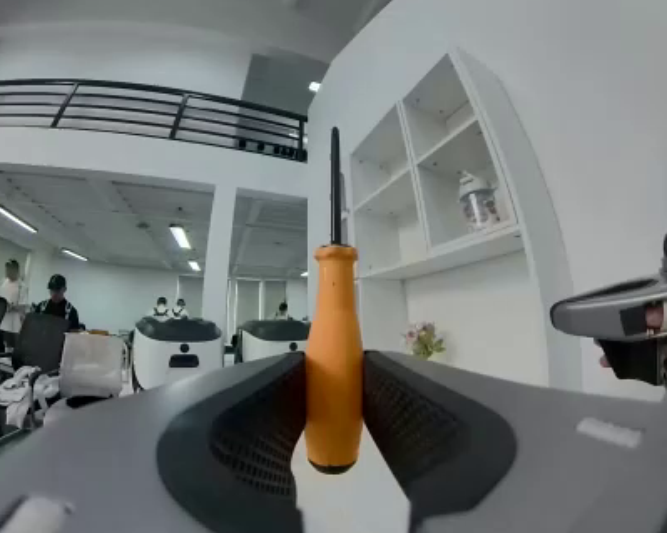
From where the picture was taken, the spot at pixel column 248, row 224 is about 3.41 m away.
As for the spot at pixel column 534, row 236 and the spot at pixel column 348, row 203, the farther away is the spot at pixel column 348, row 203.
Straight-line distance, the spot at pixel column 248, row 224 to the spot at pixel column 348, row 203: 2.62 m.
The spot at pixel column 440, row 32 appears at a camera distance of 0.89 m.
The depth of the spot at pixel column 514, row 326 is 0.69 m.
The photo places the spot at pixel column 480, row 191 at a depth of 0.57 m.
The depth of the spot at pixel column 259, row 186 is 2.36 m.
